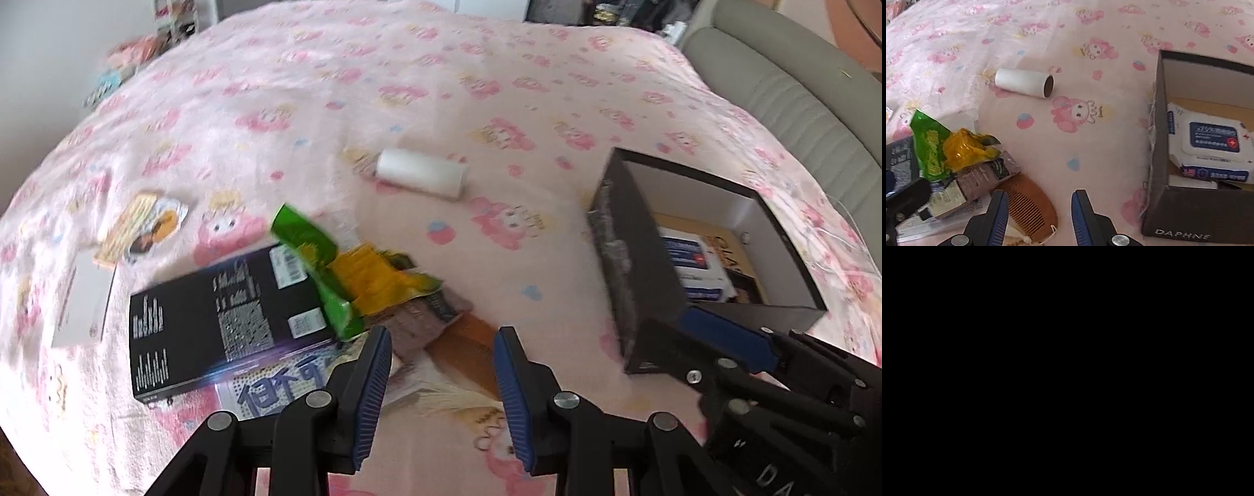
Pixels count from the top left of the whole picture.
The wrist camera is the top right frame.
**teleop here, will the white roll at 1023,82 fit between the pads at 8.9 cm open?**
yep

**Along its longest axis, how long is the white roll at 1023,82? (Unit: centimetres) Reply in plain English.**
Estimated 10.8 cm.

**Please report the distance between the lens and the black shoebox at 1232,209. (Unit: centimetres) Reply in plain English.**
Roughly 15.5 cm from the viewpoint.

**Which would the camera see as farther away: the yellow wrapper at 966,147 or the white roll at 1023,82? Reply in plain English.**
I'd go with the white roll.

